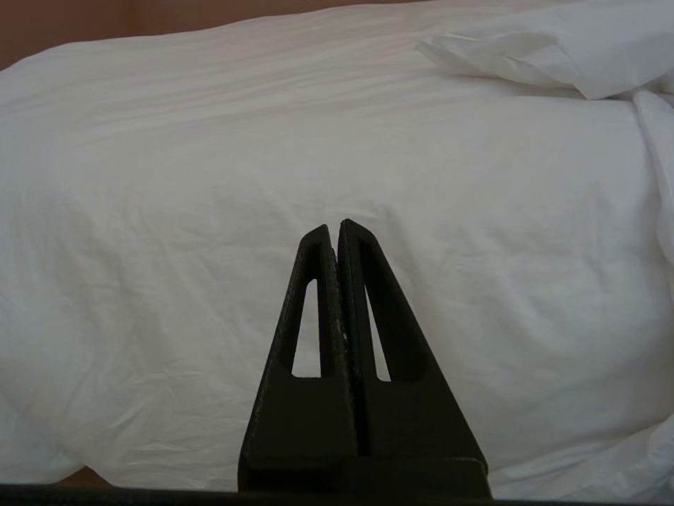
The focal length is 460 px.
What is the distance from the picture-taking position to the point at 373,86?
0.67m

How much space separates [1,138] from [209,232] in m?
0.33

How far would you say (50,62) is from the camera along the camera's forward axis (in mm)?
764

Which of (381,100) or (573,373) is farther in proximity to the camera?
(381,100)

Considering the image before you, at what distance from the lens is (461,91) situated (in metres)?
0.60

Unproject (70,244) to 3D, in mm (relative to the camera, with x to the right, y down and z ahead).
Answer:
(-284, -10, 459)

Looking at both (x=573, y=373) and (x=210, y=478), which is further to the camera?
(x=210, y=478)

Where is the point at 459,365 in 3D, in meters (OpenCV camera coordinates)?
(0.106, 0.097, 0.404)

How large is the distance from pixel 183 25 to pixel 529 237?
9.422 ft

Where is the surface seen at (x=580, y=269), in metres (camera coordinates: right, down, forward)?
(0.199, 0.013, 0.387)

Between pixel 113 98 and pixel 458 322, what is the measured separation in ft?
1.88

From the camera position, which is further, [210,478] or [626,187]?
[210,478]

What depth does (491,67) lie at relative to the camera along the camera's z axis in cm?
62.6

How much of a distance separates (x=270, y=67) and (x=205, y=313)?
55.2cm

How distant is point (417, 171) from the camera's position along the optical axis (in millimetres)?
454

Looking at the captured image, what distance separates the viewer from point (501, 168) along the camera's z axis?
43.8cm

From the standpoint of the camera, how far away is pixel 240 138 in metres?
0.51

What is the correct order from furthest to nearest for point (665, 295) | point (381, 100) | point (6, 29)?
point (6, 29) > point (381, 100) > point (665, 295)

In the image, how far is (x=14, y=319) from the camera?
0.46 metres

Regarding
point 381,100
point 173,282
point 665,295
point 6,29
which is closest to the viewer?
point 665,295

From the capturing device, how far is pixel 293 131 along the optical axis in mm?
514

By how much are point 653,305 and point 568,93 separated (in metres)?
0.27

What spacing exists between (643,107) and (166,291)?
1.576ft
